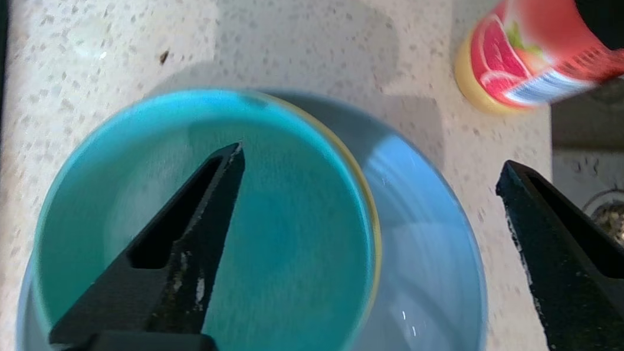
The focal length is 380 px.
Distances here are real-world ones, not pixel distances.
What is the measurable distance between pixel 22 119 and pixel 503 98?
234 millimetres

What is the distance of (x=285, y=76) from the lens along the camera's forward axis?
207 mm

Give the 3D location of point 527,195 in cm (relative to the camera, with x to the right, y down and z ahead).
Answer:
(5.6, 0.5, 9.6)

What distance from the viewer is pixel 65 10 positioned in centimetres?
19.8

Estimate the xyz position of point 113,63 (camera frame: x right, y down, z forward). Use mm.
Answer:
(-98, -56, 199)

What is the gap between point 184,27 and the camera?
0.204 m

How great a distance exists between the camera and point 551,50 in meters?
0.140

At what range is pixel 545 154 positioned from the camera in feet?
0.714

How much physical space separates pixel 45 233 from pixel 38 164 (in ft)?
0.239

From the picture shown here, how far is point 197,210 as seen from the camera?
9.2 centimetres

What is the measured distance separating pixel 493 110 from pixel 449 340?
4.84 inches

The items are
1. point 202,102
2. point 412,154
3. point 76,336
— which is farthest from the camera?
point 412,154

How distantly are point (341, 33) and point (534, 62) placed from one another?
0.100 m

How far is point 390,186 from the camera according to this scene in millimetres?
193

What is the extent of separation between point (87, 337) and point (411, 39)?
0.203 meters

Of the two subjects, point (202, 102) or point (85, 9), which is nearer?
point (202, 102)

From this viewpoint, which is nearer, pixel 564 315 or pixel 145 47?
pixel 564 315

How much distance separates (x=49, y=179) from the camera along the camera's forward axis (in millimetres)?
192

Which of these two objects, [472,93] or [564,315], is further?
[472,93]

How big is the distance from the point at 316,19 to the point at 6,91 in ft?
0.511

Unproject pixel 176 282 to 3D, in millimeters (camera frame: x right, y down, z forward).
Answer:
(-26, 21, 76)

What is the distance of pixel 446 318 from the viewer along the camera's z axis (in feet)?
0.609

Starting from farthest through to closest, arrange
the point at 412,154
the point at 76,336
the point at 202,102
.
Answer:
the point at 412,154, the point at 202,102, the point at 76,336
